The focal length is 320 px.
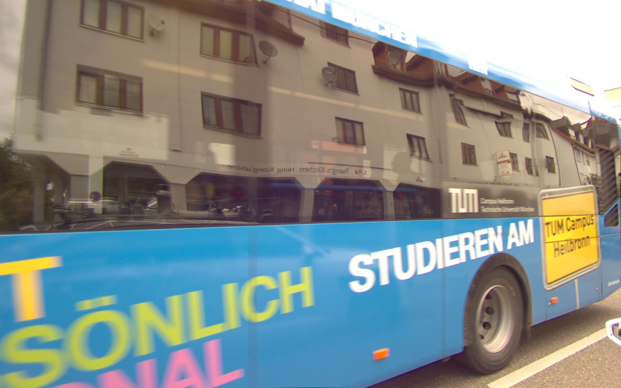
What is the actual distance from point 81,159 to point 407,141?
4.14 meters

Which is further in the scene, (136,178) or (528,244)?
(528,244)

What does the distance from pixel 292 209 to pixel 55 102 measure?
1997mm

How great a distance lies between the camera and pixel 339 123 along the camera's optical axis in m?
1.86

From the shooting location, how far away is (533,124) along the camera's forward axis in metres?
5.28

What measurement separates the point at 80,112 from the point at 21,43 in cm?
29

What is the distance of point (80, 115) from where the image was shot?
1364 mm

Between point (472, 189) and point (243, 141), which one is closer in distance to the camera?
point (472, 189)

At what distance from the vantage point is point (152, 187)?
206 centimetres

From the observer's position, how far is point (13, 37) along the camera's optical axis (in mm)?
1229

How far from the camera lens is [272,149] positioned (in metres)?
3.45

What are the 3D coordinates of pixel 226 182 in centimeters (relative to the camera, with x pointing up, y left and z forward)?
(17, 112, 413)

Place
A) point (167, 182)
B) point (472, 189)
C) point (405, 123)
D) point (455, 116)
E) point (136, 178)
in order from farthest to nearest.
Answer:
point (405, 123), point (455, 116), point (472, 189), point (167, 182), point (136, 178)

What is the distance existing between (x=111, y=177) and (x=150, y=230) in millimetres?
2489

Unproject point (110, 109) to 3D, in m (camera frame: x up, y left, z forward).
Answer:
(0.37, 0.91, 1.43)

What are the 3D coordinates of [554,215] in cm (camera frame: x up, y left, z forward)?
(-21, -268, 353)

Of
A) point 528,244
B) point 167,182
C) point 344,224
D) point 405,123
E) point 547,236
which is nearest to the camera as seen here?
point 344,224

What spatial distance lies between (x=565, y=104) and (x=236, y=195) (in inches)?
163

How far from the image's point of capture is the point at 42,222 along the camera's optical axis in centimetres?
286

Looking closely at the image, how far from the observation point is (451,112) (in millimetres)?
4039

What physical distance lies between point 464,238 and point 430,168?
1375 mm

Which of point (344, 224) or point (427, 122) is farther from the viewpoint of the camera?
point (427, 122)

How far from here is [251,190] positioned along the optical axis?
3403mm
